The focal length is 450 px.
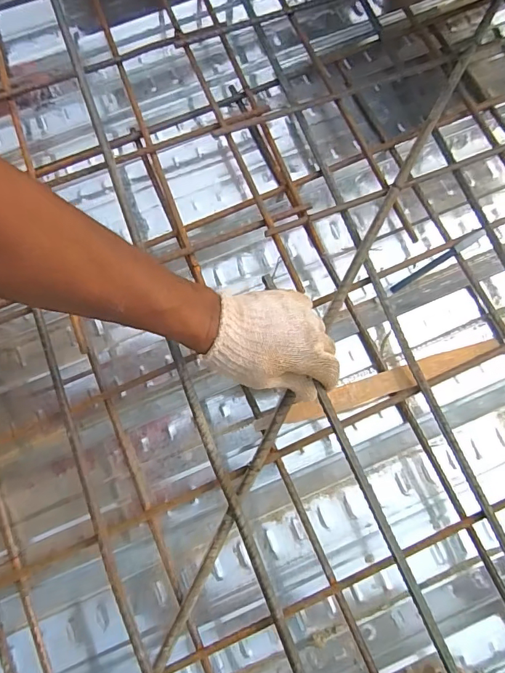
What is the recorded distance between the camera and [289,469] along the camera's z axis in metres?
0.51

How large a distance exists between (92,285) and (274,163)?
35.5 cm

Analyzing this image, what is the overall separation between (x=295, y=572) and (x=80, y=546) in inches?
10.31

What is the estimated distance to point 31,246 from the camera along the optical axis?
0.987ft

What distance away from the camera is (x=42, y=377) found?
23.10 inches

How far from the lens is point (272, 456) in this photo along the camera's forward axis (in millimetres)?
494

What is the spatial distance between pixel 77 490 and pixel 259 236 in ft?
1.28

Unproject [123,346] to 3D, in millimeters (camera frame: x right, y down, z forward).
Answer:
(-170, 13, 598)

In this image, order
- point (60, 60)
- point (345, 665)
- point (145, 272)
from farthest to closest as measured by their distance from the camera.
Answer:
point (60, 60)
point (345, 665)
point (145, 272)

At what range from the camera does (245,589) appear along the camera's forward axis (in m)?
0.52

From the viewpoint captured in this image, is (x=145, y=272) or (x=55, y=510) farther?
(x=55, y=510)

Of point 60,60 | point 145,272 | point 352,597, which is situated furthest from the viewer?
point 60,60

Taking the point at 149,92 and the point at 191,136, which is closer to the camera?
the point at 191,136

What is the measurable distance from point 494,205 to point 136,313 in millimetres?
537

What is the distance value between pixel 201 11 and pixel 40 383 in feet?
1.92

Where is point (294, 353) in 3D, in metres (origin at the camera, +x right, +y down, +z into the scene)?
(0.038, 0.015, 0.404)

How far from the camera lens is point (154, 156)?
583 millimetres

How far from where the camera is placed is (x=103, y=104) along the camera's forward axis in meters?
0.69

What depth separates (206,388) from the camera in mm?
588

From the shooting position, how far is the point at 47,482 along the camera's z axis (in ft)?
1.69

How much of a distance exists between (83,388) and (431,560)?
0.47 meters

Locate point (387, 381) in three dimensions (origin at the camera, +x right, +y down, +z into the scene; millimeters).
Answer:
(153, 51, 514)

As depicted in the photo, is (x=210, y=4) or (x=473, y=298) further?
(x=210, y=4)
